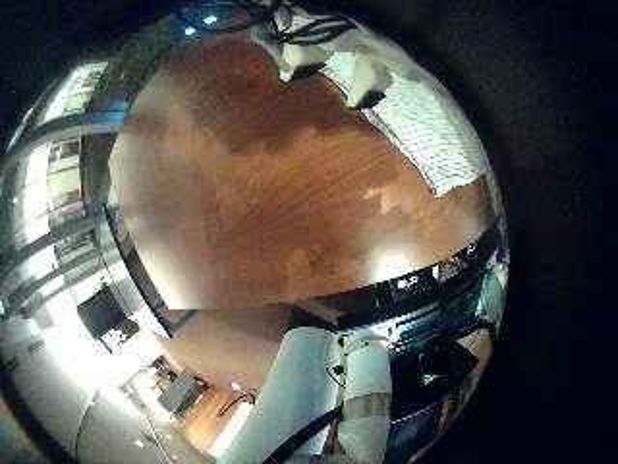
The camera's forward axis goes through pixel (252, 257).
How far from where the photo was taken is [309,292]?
19.4cm

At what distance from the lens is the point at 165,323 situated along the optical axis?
676mm

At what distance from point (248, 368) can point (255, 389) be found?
1155mm

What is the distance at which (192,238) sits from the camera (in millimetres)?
255

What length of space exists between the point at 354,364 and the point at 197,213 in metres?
0.403

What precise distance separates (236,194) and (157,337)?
232.10 inches

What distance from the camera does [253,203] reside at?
18.0 cm

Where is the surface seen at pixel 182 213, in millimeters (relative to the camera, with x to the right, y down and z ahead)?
(-126, -80, 242)

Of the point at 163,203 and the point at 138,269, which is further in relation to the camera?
the point at 138,269

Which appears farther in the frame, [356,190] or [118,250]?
[118,250]

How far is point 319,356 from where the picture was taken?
30.73 inches

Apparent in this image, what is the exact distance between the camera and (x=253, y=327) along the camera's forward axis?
4.741 ft

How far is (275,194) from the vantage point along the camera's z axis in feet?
0.538

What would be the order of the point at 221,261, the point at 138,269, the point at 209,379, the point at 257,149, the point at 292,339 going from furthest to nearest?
the point at 209,379
the point at 138,269
the point at 292,339
the point at 221,261
the point at 257,149

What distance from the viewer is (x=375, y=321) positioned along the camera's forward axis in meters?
0.208

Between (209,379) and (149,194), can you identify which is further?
(209,379)

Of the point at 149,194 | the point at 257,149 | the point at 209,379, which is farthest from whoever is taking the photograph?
the point at 209,379

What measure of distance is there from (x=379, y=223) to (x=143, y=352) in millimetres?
8067

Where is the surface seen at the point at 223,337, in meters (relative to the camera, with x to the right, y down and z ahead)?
(-0.395, 1.114, 1.831)

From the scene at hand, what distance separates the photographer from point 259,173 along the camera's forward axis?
6.33 inches

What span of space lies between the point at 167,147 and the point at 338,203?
29.7 cm

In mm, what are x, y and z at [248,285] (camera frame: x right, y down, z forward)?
(-6, 47, 238)

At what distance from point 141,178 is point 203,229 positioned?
0.229 meters
